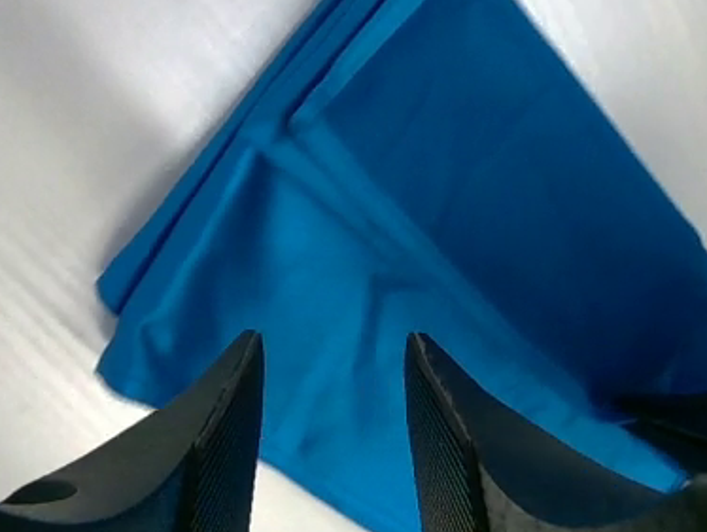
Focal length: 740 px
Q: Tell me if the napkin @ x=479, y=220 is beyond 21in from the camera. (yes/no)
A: no
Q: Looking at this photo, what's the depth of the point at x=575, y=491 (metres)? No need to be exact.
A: approx. 0.07m
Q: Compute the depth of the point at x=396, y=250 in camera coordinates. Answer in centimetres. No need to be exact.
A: approx. 25cm
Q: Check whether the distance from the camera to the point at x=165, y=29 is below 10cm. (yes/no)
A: no
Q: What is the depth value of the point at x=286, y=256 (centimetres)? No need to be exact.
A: approx. 24cm
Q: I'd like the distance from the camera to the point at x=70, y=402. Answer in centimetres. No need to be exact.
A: approx. 23cm
